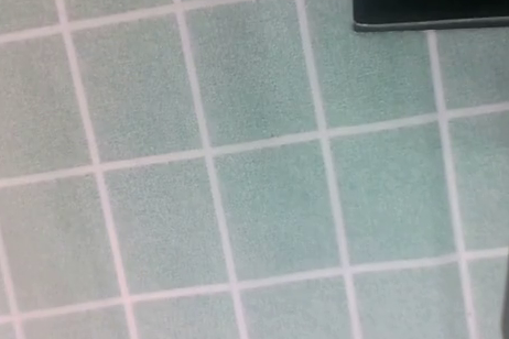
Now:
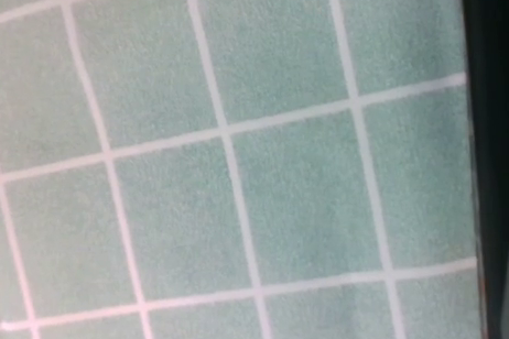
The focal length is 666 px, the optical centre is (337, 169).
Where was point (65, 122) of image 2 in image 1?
out of view
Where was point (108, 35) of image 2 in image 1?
out of view
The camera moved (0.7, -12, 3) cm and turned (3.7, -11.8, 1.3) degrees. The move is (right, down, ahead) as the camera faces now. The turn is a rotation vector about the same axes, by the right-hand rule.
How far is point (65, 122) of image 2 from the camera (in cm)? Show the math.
Same point in image 1: out of view, so can't triangulate
Estimated depth ~ 20.8 cm
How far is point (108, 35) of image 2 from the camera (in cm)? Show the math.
Same point in image 1: out of view, so can't triangulate
Estimated depth ~ 20.1 cm
